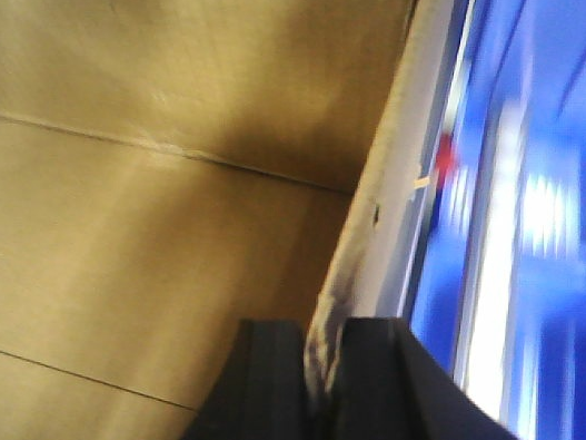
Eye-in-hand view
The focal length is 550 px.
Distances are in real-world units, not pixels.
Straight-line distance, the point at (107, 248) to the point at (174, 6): 15.1 cm.
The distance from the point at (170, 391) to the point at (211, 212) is 11.5 cm.
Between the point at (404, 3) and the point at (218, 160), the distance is 17.6 cm.
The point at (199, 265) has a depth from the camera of 33.1 cm.
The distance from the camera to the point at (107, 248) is 34.3 cm.
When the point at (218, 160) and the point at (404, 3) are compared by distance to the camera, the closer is the point at (404, 3).
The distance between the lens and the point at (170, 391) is 29.1 cm.
